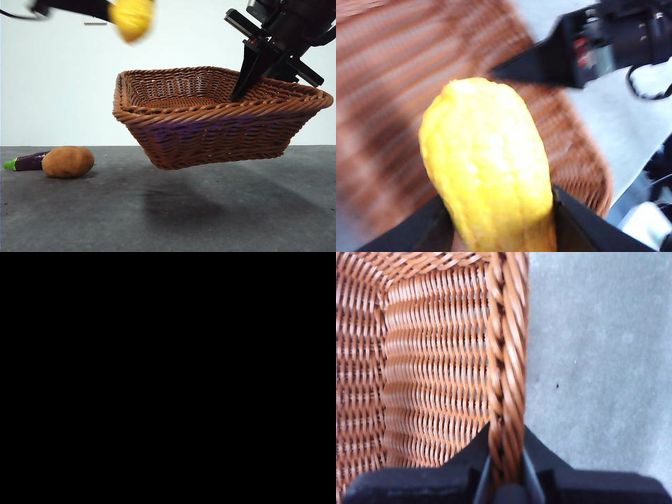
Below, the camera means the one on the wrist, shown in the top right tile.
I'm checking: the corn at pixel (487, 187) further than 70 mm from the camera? Yes.
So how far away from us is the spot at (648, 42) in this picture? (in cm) 26.5 cm.
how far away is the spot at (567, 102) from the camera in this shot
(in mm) 311 mm.
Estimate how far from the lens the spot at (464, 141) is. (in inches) 4.4 in.
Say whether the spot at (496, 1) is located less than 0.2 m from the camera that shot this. No.
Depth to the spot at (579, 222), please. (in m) 0.110 m.
